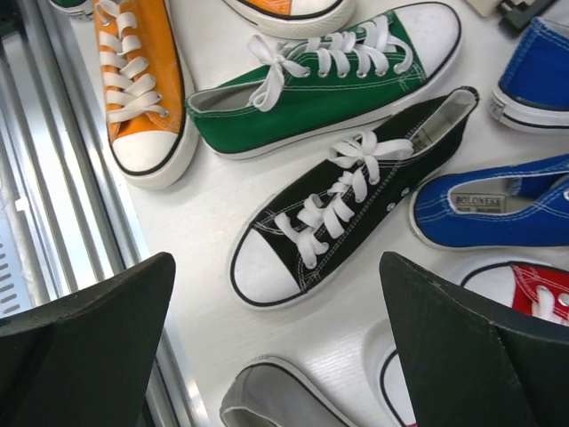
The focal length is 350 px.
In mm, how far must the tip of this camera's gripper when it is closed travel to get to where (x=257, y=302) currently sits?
151

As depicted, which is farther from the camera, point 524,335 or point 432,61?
point 432,61

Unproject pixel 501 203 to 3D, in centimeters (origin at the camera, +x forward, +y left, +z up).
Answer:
(30.5, -19.2, 1.2)

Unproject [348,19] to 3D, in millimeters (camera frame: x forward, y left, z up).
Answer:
(356, -67, 203)

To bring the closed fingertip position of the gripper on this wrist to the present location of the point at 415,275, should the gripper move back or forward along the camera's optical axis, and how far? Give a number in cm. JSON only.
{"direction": "back", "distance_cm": 3.3}

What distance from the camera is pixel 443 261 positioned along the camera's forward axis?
31.5cm

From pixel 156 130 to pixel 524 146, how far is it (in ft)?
1.12

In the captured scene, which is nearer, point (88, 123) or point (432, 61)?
point (432, 61)

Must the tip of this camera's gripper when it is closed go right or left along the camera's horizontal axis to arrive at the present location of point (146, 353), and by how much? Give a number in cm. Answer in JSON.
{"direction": "left", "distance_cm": 4.4}

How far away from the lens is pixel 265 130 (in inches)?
12.13

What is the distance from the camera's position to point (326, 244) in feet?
0.91

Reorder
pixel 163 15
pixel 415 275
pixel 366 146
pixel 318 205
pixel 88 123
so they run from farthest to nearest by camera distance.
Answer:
pixel 88 123
pixel 163 15
pixel 318 205
pixel 366 146
pixel 415 275

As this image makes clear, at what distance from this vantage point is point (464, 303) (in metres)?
0.09

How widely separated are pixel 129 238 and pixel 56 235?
0.255ft

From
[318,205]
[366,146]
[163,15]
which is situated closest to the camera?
[366,146]

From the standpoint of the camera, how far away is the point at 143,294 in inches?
4.61

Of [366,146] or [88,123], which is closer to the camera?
[366,146]

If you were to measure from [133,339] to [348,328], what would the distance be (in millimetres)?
243

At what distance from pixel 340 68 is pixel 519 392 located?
0.27 m

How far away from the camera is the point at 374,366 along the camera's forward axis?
280mm

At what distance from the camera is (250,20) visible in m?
0.36

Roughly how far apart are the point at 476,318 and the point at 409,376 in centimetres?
4.8

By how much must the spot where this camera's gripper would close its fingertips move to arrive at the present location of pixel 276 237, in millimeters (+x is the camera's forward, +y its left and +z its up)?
(142, 3, 2)

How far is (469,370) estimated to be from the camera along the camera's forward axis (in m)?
0.08

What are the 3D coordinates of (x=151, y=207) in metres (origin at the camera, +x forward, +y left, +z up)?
(0.351, 0.134, 0.009)

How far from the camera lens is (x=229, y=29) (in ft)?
1.21

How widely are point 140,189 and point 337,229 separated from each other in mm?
209
